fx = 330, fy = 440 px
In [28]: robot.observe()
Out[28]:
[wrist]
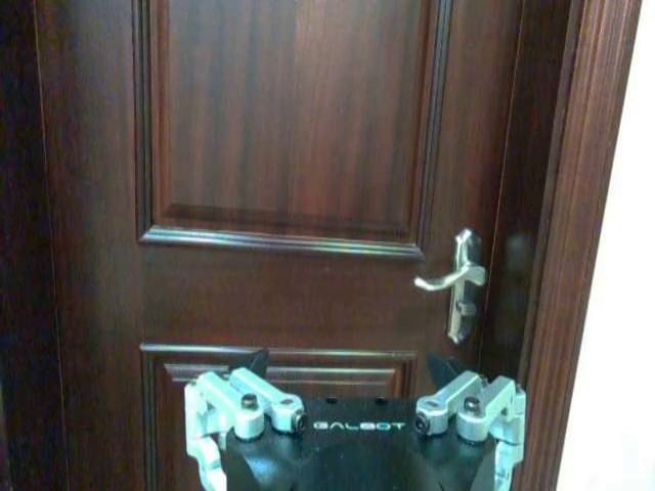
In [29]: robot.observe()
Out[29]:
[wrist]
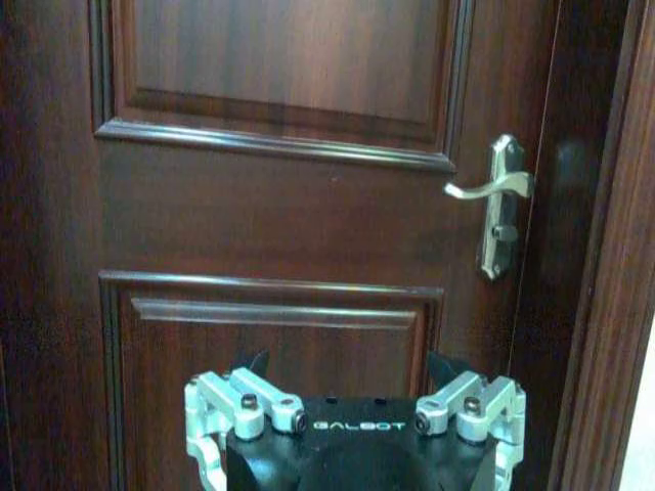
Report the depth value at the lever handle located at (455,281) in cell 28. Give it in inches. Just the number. 19.5
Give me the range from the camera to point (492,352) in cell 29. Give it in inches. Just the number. 18.5
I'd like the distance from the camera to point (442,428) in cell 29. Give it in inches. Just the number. 4.6
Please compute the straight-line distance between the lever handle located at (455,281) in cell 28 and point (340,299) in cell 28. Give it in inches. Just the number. 6.9
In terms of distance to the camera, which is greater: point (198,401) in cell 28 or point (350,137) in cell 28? point (350,137) in cell 28
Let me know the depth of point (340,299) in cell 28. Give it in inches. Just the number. 20.6
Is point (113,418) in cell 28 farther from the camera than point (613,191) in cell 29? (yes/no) Yes
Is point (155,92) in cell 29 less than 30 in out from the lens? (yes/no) Yes
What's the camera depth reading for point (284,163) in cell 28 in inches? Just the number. 19.2
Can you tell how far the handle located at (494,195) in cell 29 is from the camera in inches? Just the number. 16.8
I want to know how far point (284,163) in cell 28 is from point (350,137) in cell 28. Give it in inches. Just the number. 4.0
